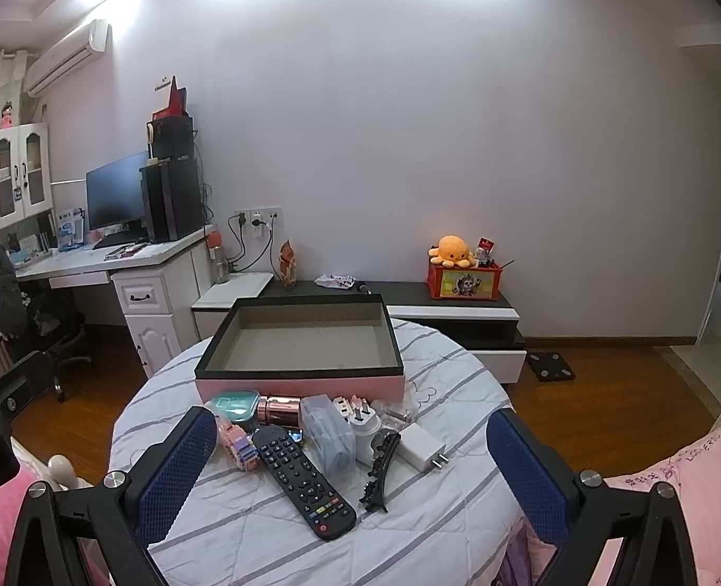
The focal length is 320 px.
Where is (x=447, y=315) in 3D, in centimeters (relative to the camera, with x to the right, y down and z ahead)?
(37.1, 9.3, 134.6)

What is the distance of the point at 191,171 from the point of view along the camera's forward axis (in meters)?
1.341

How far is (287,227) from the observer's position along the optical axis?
5.236 ft

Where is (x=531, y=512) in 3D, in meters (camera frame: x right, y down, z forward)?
(0.050, 0.061, 0.066)

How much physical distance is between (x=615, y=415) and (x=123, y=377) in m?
2.738

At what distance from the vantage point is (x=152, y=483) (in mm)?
58

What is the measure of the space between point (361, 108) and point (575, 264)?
1.448 meters

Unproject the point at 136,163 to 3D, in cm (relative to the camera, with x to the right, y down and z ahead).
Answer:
(-115.8, -70.9, 130.3)

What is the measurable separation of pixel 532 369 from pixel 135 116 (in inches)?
105.80

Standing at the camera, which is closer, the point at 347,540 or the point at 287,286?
the point at 347,540

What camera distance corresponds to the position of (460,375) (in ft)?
1.543

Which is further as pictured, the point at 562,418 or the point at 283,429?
the point at 562,418

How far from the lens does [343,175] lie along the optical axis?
1.489 meters

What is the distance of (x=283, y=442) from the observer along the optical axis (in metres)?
0.327

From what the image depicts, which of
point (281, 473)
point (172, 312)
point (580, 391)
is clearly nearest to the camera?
point (281, 473)

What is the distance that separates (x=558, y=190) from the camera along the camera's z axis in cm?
144.8

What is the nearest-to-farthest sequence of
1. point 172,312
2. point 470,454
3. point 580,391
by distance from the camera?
point 470,454 → point 172,312 → point 580,391

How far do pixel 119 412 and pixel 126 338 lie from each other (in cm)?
82.6

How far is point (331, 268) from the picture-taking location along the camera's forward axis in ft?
5.491

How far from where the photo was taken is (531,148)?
4.521 feet

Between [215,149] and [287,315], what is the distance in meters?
1.283

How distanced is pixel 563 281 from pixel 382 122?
1.333m

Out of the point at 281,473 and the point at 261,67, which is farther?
the point at 261,67
